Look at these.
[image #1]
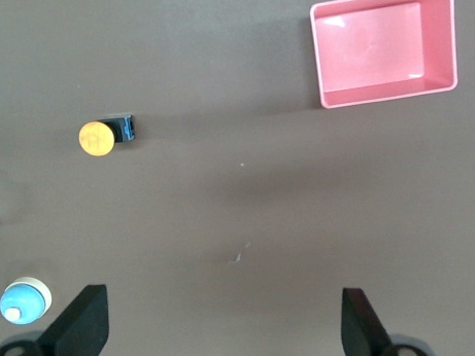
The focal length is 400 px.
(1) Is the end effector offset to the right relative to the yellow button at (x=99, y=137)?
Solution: Yes
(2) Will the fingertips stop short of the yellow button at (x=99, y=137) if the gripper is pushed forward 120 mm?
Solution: Yes
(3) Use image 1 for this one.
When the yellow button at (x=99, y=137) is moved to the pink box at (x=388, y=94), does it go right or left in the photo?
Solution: Right
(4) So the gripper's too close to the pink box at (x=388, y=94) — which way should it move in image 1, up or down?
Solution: Down
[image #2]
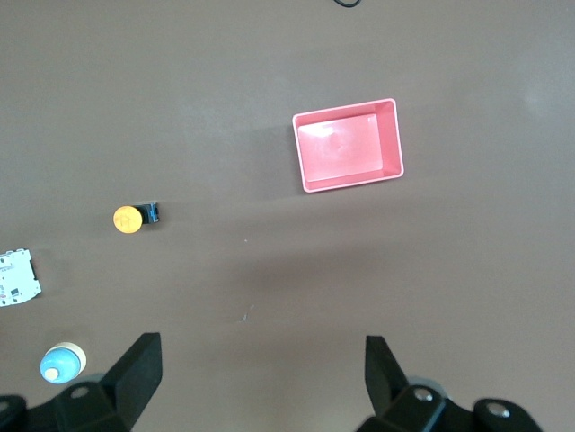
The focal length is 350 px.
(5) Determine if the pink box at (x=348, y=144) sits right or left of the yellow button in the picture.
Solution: Right
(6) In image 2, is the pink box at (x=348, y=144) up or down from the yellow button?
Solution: Up
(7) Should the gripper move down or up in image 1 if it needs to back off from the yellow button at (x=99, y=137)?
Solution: Down
